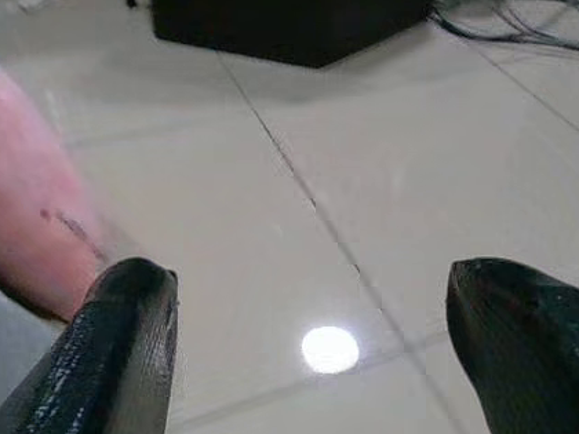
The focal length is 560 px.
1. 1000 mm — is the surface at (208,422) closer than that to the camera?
Yes.
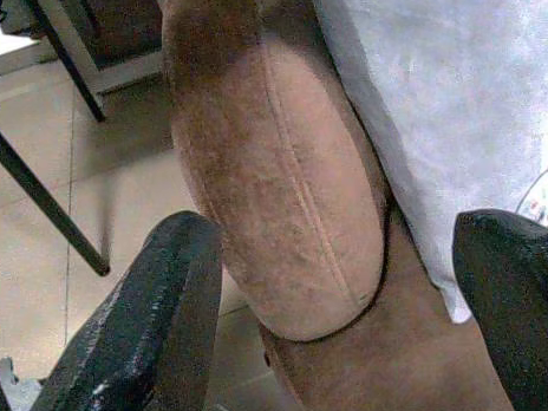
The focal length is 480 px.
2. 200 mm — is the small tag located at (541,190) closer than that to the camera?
No.
